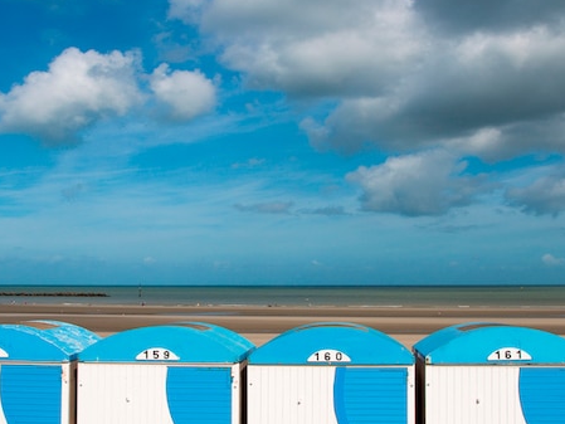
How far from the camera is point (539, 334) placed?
8000 millimetres

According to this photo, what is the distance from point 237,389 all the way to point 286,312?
4342cm

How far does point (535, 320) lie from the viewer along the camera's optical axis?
142ft

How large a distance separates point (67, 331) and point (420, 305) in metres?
64.5

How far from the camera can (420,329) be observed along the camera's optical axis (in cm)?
3503

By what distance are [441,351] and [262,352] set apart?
1.93 meters

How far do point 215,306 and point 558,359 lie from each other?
57441 mm

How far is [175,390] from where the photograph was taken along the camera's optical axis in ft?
25.9

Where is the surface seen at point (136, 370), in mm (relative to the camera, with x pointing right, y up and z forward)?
(-1595, -1740, 7981)

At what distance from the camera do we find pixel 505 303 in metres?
77.2

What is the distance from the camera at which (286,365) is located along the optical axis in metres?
7.89

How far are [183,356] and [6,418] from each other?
2.07 m

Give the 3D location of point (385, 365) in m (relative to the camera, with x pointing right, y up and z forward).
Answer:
(1.10, -1.64, 7.79)

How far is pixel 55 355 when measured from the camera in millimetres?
8049

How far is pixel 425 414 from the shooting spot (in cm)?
779

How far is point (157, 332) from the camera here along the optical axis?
26.8 ft

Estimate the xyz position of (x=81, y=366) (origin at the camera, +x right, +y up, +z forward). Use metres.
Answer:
(-2.21, -1.71, 8.02)

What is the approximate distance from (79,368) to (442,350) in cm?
396
